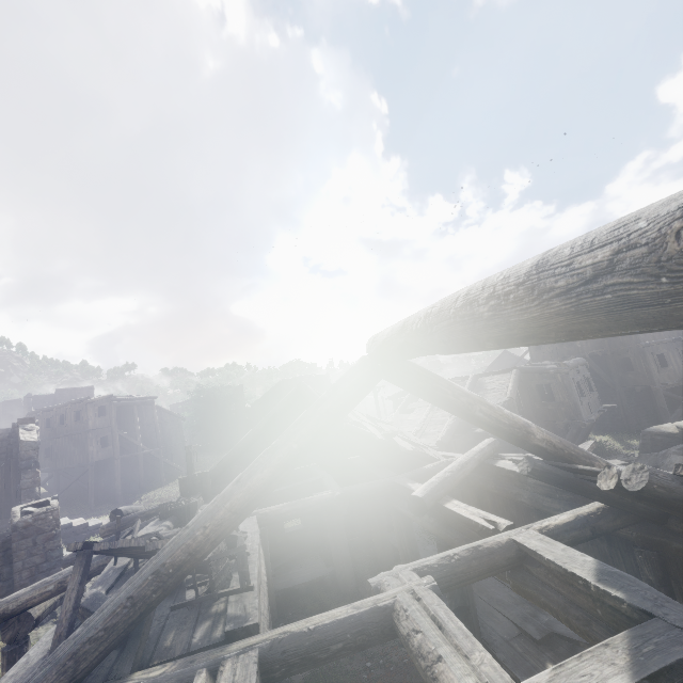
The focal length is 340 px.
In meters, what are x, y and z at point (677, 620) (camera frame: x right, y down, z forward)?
(2.95, 2.45, 3.00)

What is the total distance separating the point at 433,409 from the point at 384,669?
550 inches

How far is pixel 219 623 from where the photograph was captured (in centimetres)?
435

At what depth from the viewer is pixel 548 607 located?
14.4 feet

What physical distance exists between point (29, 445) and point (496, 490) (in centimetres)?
2252

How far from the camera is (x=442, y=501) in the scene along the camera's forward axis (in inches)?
280

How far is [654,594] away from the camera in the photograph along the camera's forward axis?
3.35m

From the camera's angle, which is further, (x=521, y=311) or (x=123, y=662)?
(x=123, y=662)

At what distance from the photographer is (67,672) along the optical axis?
3371mm

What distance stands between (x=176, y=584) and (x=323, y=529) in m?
10.2

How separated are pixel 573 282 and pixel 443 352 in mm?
1407

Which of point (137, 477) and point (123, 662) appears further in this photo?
point (137, 477)

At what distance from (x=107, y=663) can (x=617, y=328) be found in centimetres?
597

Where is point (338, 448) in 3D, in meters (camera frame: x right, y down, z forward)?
(-0.11, 4.28, 13.62)

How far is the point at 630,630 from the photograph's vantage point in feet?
9.89

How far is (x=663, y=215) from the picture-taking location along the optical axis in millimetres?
1038

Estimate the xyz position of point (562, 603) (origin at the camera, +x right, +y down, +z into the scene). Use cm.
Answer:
(270, 319, 416)

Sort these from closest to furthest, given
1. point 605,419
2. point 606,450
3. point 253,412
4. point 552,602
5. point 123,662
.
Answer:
1. point 123,662
2. point 552,602
3. point 606,450
4. point 605,419
5. point 253,412

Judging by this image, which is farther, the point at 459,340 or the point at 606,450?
the point at 606,450

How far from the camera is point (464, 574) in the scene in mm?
4625

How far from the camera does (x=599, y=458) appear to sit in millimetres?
5352

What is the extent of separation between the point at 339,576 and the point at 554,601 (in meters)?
7.85

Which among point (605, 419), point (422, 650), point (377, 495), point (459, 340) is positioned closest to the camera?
point (459, 340)
